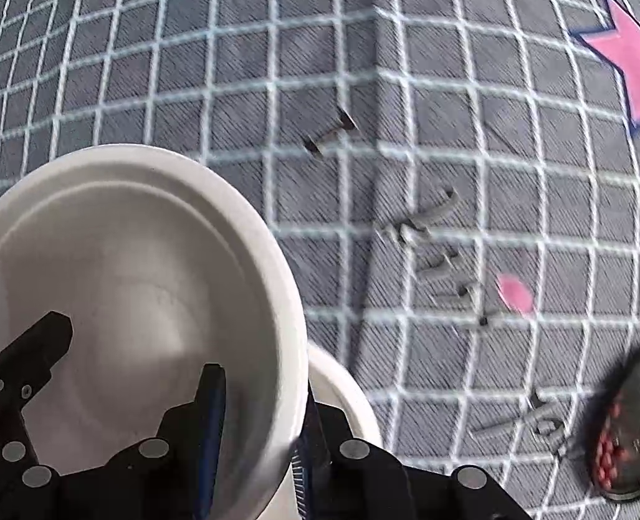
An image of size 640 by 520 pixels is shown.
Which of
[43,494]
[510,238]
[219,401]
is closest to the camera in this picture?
[43,494]

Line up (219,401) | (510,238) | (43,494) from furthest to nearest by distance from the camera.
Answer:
1. (510,238)
2. (219,401)
3. (43,494)

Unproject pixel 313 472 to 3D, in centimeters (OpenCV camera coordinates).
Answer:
(0.0, 4.8, 7.7)

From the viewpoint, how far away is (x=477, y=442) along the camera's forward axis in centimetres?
19.6

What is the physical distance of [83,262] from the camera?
12.9 centimetres

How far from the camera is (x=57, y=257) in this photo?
12.6 centimetres

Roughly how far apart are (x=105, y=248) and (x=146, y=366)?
5.0 centimetres

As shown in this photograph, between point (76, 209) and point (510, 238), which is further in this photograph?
point (510, 238)

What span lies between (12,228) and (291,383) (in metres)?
0.12

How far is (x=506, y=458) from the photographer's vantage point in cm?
19.4

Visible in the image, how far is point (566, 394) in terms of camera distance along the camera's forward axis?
0.19 metres

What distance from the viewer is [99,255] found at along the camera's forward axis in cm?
13.0

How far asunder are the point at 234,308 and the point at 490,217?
0.14 meters

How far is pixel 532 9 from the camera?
17.4cm

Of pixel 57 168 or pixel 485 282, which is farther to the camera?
pixel 485 282

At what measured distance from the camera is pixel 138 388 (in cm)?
13.3

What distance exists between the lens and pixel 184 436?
8.3cm

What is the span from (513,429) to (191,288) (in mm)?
199

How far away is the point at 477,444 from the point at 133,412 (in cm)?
18.8

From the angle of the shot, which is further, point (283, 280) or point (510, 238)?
point (510, 238)

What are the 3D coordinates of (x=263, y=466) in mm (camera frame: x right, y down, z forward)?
(-14, 58, 96)

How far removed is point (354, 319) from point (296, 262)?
0.145ft

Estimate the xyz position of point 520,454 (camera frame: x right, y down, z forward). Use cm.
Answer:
(13.1, 11.7, 19.3)
